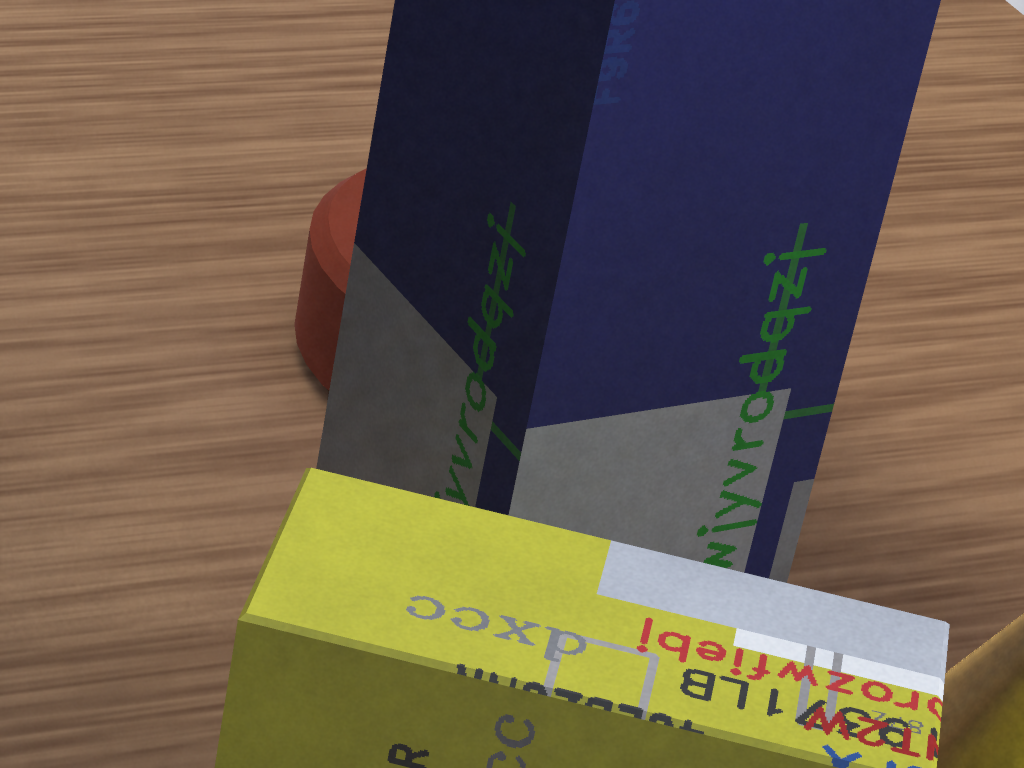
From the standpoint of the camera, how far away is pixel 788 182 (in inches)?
21.46

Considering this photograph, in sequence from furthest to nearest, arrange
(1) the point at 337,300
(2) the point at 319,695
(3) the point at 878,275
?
(3) the point at 878,275 > (1) the point at 337,300 > (2) the point at 319,695

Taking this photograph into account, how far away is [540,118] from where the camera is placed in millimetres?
528

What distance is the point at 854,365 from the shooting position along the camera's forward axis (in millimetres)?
816

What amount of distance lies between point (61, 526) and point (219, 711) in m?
0.071

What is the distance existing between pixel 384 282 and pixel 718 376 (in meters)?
0.067

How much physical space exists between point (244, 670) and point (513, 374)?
149 millimetres

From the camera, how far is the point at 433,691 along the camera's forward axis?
0.404m

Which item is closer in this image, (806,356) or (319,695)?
(319,695)

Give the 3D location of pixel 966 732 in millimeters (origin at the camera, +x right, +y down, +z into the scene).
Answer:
(66, 50, 453)

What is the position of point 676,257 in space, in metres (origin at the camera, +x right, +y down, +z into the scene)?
(0.028, -0.022, 0.541)

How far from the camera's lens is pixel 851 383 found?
2.649ft

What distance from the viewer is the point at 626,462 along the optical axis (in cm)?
56.2

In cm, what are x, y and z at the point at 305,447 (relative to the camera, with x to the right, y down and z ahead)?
(-4.8, 1.5, 73.6)

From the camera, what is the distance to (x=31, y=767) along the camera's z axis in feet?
2.029

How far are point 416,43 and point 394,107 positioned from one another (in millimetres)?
15

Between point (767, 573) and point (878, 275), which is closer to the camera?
point (767, 573)

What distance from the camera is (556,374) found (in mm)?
542

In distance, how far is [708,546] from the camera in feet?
1.920

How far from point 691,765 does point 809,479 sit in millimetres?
192

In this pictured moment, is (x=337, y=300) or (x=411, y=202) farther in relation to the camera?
(x=337, y=300)

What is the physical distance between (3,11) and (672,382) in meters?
0.407

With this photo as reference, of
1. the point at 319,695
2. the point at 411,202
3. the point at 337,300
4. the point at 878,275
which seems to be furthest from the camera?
the point at 878,275
